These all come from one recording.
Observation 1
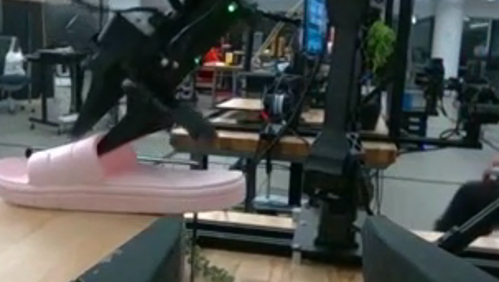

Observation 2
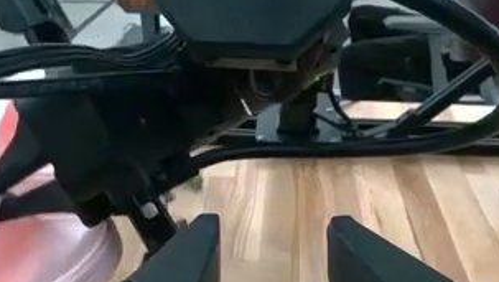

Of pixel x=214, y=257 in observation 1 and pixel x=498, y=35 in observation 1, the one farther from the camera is pixel x=498, y=35 in observation 1.
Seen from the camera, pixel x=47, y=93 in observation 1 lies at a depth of 533.9cm.
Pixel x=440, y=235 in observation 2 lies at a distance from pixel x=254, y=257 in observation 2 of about 22.4cm.
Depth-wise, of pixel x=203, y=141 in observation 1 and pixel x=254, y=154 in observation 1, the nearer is pixel x=203, y=141 in observation 1.
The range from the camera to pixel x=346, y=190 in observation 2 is 71.5cm.
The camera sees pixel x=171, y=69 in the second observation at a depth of 24.2cm.
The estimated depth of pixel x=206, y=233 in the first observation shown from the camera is 83.3cm.
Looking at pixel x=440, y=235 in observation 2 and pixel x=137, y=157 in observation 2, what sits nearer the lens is pixel x=137, y=157 in observation 2.
